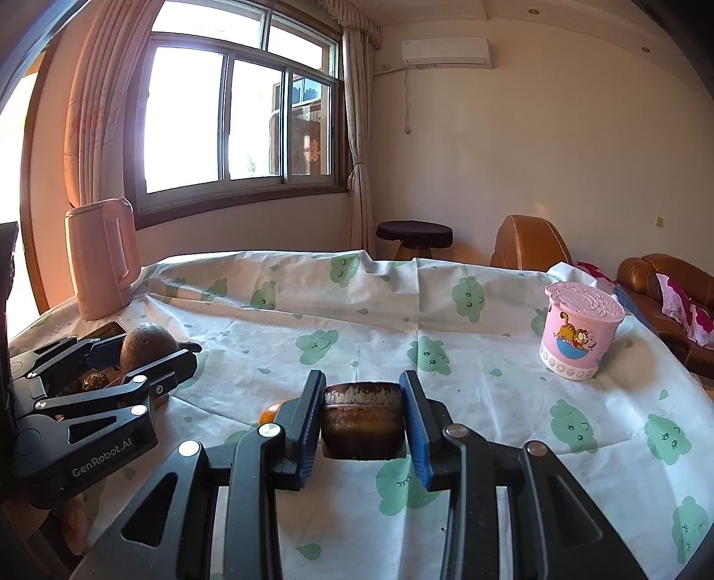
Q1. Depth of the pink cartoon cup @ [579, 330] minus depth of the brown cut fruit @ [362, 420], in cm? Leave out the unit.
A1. 11.6

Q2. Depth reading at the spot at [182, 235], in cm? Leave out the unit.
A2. 111.2

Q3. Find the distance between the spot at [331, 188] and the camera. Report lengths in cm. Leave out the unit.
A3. 205.5

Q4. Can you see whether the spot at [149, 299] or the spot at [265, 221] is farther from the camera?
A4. spot at [265, 221]

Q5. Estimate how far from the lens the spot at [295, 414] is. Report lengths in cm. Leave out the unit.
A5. 8.7

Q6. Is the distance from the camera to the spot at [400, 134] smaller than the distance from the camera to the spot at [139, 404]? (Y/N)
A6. N

